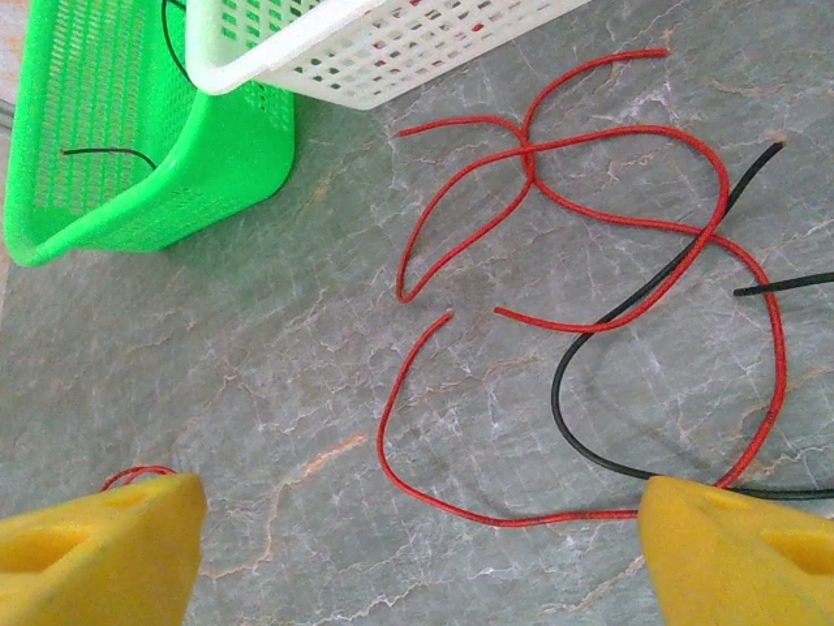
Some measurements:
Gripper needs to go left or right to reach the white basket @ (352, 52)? left
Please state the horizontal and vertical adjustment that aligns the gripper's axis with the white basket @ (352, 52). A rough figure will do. left by 3 centimeters, then up by 8 centimeters
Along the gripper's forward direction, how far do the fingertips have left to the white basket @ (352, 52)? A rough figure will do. about 21 centimeters
